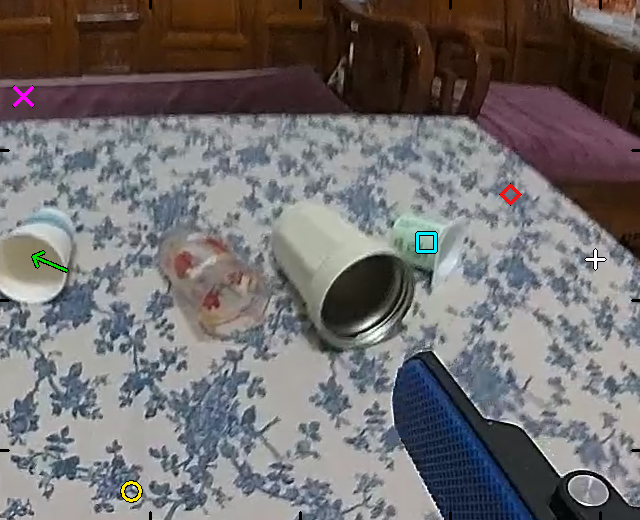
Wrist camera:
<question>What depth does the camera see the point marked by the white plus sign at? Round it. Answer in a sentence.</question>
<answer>The point marked by the white plus sign appears at a camera distance of 71 cm.</answer>
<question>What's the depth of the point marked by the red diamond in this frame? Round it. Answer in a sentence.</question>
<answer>Along the camera's viewing axis, the point marked by the red diamond is 83 cm out.</answer>
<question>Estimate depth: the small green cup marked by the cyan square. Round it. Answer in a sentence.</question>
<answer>The distance from the camera to the small green cup marked by the cyan square comes out to 61 cm.</answer>
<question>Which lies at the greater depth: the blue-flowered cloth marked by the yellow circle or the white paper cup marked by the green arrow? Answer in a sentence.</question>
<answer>Of the blue-flowered cloth marked by the yellow circle and the white paper cup marked by the green arrow, the one farther from the camera is the white paper cup.</answer>
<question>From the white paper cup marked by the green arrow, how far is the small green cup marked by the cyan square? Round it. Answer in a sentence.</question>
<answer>The Euclidean distance from the white paper cup marked by the green arrow to the small green cup marked by the cyan square measures 37 cm.</answer>
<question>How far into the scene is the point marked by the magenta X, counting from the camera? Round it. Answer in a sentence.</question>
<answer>Relative to the camera, the point marked by the magenta X sits at a depth of 124 cm.</answer>
